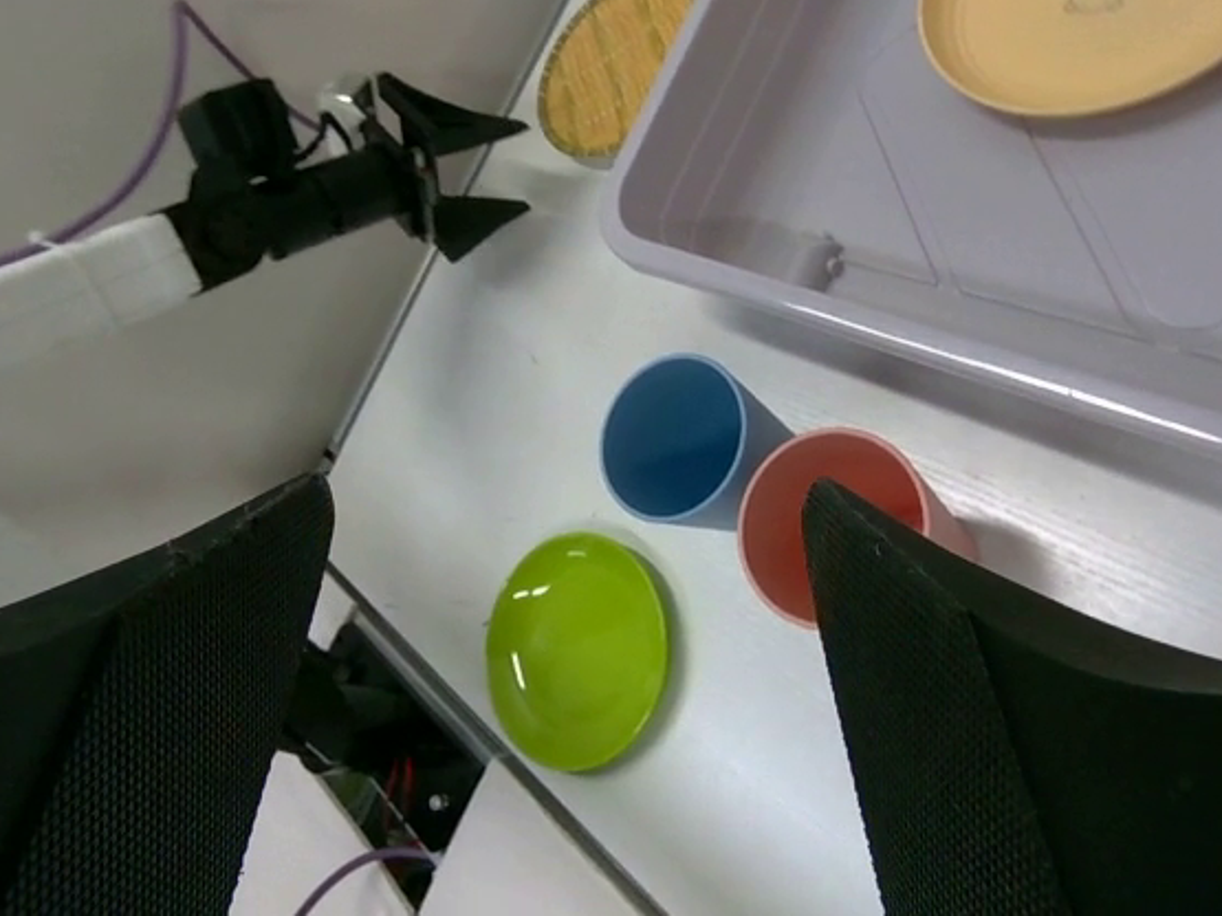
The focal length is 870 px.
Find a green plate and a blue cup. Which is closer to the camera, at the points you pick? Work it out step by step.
Green plate: at (575, 639), depth: about 58.2 cm
Blue cup: at (690, 437), depth: about 49.1 cm
Compare the depths: 49.1 < 58.2
Answer: blue cup
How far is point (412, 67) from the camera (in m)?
0.80
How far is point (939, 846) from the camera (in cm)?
8.9
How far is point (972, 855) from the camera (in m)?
0.08
